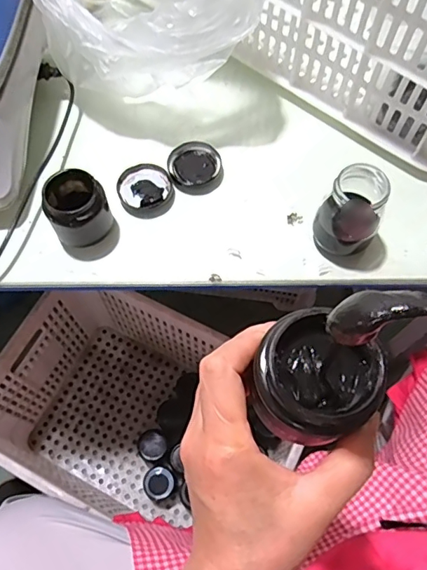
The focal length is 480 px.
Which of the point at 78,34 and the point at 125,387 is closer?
the point at 78,34

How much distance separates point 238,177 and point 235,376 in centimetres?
39.9

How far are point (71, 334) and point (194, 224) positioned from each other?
1.852 ft

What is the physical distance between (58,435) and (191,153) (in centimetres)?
73.2

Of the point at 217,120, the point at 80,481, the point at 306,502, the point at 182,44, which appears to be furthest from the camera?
the point at 80,481

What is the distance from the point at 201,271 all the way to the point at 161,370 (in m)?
0.593

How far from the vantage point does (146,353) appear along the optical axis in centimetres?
111.4

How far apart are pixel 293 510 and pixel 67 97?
592 mm

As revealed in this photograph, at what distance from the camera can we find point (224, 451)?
226mm

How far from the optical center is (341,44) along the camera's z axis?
0.551 m

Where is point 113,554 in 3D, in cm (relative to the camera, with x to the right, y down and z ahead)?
(-11.3, 30.3, 52.7)

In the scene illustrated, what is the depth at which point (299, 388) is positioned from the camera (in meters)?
0.246

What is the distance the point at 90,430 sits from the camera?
104.7 cm

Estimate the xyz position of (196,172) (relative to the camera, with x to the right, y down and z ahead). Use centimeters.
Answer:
(-2.1, -13.5, 58.3)

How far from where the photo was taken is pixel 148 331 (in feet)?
3.693

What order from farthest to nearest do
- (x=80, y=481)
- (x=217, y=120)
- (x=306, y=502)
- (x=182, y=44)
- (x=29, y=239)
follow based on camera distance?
(x=80, y=481)
(x=217, y=120)
(x=29, y=239)
(x=182, y=44)
(x=306, y=502)

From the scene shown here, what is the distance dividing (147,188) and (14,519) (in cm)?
41.2

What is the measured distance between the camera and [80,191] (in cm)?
54.2

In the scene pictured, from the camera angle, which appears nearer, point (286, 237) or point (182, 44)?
point (182, 44)

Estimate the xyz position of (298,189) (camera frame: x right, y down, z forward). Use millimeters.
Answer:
(102, -115, 583)

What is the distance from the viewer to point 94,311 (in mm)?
1121

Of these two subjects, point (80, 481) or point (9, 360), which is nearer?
point (9, 360)

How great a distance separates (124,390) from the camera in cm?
108.3
